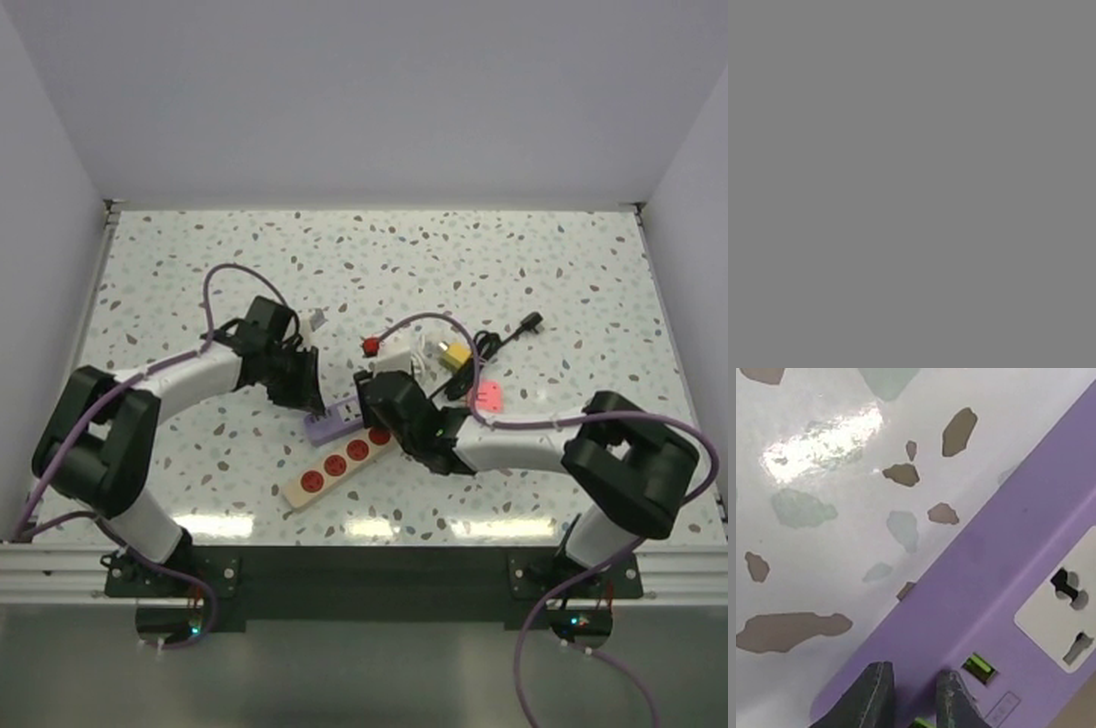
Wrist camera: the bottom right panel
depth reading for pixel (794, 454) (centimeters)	14.3
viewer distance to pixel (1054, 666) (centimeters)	16.0
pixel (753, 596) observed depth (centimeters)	15.1
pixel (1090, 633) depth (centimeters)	16.1
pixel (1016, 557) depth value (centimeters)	14.9
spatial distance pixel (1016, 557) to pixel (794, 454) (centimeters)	6.0
